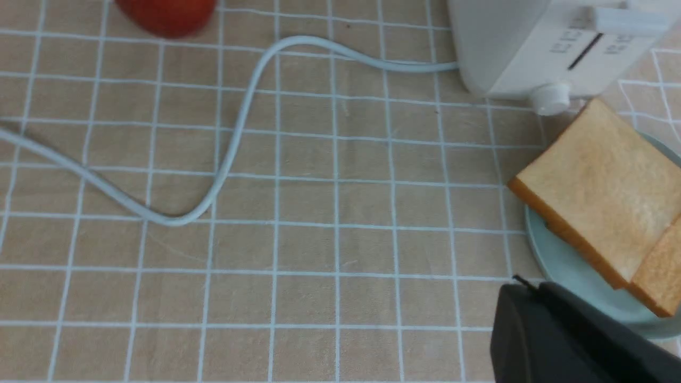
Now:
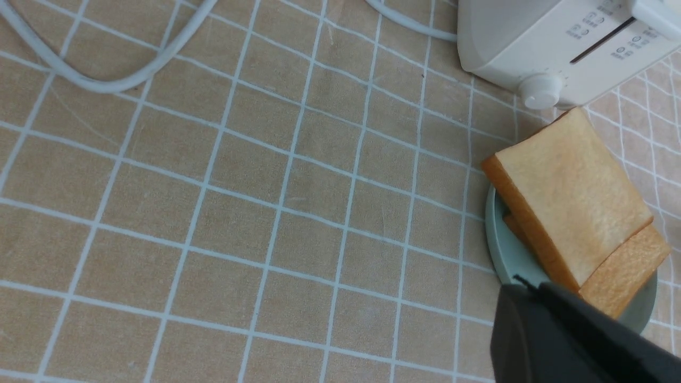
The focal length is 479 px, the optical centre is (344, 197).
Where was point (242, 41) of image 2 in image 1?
[274, 143]
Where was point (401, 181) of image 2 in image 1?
[438, 219]
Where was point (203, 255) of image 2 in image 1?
[286, 329]
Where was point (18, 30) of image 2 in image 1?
[114, 197]
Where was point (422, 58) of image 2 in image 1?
[432, 95]
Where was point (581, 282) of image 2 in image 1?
[629, 276]
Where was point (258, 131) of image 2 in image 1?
[305, 214]
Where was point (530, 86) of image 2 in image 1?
[538, 99]
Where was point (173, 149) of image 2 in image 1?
[244, 251]
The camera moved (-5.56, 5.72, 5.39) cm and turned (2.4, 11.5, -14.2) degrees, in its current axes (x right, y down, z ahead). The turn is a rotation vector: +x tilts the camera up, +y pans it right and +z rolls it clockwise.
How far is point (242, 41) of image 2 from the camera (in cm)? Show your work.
Same point in image 1: (274, 143)
Lens distortion: small
Corrected for the turn = (274, 143) rotated by (-2.4, -11.5, 14.2) degrees = (187, 133)
Shift in y = 133 - 41 = 92 px
Pixels from centre = 133 - 197 = -64 px
Depth = (focal length * move down - pixels from centre * move ahead) / shift = (479 * 5.72 - (-64) * 5.39) / 92 = (2739.88 - (-344.96)) / 92 = 3084.84 / 92 = 33.5 cm
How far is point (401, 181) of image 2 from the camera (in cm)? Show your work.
Same point in image 1: (438, 219)
Lens distortion: small
Corrected for the turn = (438, 219) rotated by (-2.4, -11.5, 14.2) degrees = (331, 249)
Shift in x = 331 - 401 = -70 px
Pixels from centre = 331 - 344 = -13 px
Depth = (focal length * move right - pixels from centre * move ahead) / shift = (479 * (-5.56) - (-13) * 5.39) / (-70) = (-2663.24 - (-70.07)) / (-70) = -2593.17 / (-70) = 37.0 cm
